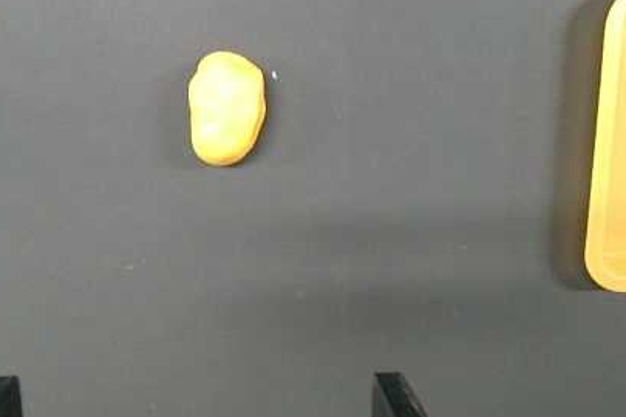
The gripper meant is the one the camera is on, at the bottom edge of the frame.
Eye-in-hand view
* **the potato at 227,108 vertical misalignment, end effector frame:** up 10 cm
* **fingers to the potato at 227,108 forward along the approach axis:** 32 cm
